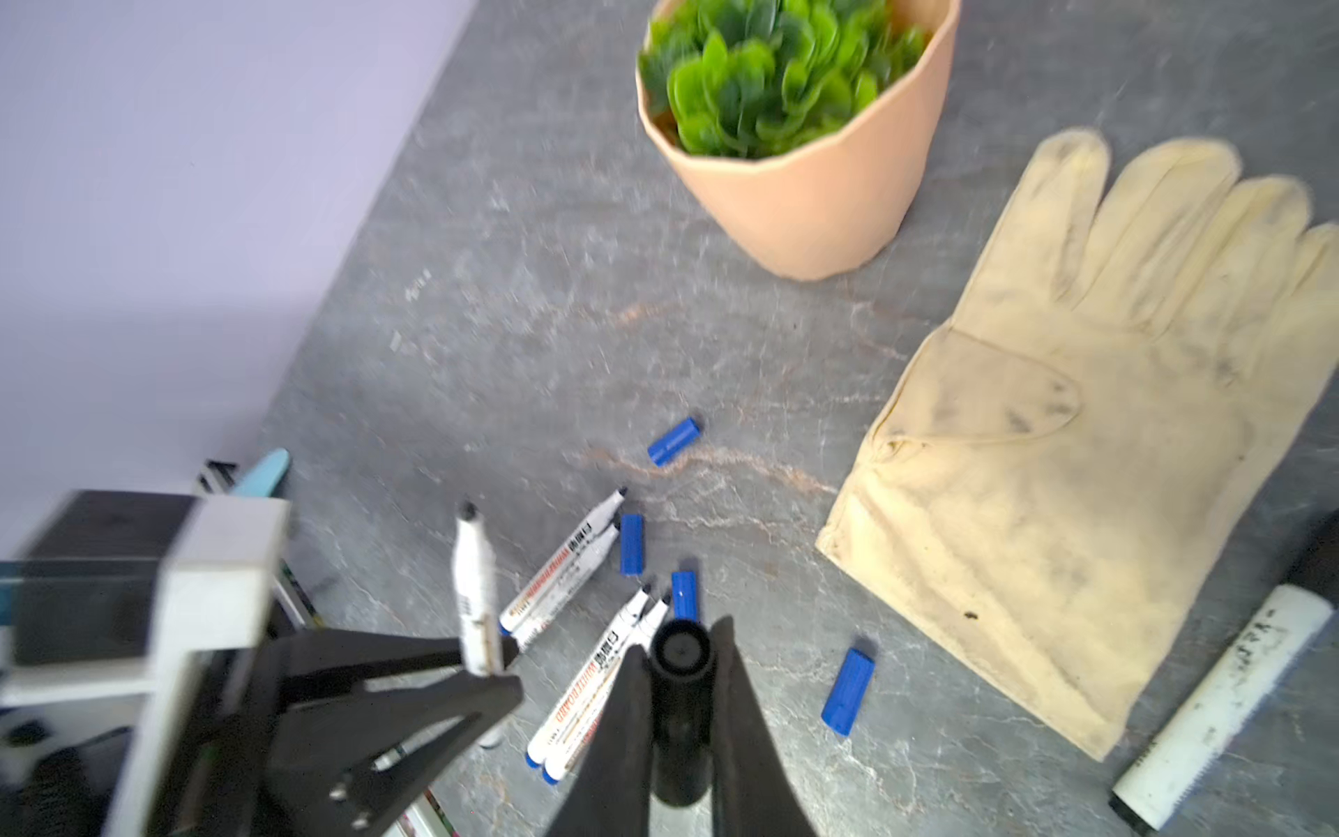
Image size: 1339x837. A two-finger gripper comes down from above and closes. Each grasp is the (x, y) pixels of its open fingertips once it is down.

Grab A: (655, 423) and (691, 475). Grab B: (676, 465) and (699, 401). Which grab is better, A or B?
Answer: A

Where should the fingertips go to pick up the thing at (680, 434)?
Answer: [[665, 422], [690, 467]]

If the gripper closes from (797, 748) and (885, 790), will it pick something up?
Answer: No

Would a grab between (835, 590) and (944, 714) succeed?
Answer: No

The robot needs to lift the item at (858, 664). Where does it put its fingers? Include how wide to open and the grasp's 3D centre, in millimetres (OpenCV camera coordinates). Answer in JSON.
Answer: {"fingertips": [[815, 664], [887, 711]], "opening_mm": 36, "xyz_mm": [84, 130, 229]}

